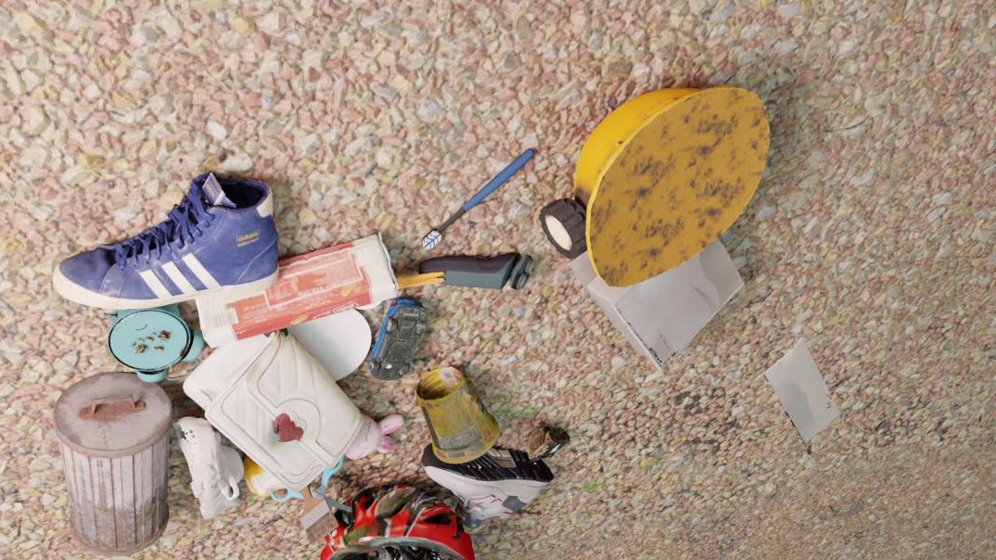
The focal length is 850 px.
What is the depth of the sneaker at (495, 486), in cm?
128.2
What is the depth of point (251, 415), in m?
0.985
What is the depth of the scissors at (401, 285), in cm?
102.5
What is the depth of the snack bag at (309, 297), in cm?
96.5
